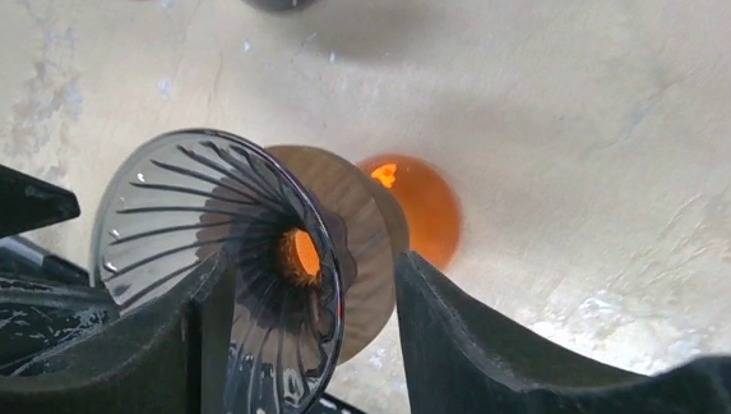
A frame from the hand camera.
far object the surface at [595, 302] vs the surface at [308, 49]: the surface at [308, 49]
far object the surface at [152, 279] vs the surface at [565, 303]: the surface at [565, 303]
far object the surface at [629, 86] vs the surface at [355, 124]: the surface at [355, 124]
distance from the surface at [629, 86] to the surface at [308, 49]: 20.1cm
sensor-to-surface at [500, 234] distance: 34.4cm
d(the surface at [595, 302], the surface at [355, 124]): 18.2cm
